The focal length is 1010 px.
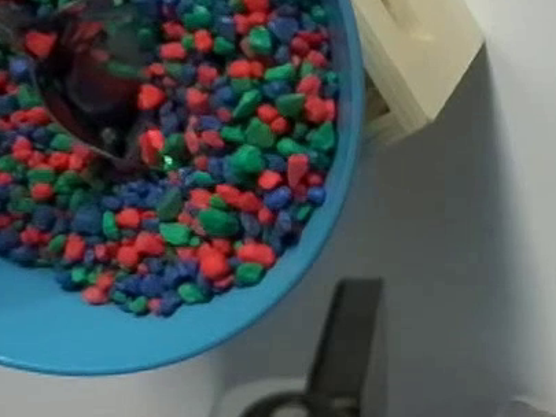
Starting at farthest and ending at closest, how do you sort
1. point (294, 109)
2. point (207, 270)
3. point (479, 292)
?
point (479, 292) → point (207, 270) → point (294, 109)

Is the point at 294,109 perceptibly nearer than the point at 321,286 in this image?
Yes

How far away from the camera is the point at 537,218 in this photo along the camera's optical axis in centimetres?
46.5

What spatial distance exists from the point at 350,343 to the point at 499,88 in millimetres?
335

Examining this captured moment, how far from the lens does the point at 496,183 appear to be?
18.33 inches

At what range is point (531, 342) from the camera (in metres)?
0.48

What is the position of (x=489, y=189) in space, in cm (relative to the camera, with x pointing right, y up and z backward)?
(10.0, 0.9, -46.8)

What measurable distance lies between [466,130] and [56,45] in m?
0.21

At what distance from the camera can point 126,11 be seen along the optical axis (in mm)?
301

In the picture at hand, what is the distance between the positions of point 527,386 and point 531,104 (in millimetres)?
146

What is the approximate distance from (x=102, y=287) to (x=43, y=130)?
0.05 meters

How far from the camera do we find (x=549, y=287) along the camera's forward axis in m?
0.47

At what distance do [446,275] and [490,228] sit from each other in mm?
33

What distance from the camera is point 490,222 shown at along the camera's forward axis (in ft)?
1.55

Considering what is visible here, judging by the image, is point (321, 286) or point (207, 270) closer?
point (207, 270)

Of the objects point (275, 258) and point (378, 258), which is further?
point (378, 258)

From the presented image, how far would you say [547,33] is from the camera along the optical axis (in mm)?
433

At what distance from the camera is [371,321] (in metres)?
0.14

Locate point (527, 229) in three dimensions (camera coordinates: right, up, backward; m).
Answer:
(0.119, -0.010, -0.468)

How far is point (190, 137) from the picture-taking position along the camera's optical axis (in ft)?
1.01

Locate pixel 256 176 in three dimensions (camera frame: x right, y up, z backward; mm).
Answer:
(-6, 10, -305)

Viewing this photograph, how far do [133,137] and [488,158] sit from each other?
20.1 cm

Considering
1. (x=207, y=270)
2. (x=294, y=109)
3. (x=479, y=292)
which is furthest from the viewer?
(x=479, y=292)
